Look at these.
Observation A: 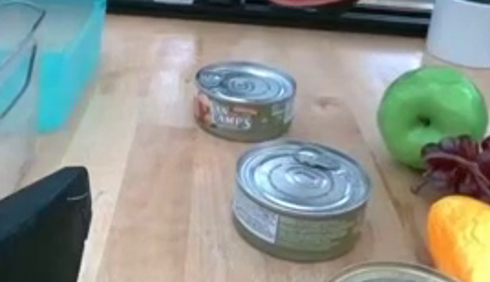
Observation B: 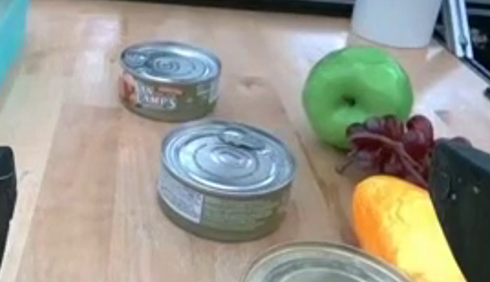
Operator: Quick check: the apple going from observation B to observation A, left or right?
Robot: right
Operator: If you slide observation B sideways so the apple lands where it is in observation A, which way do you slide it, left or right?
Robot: right
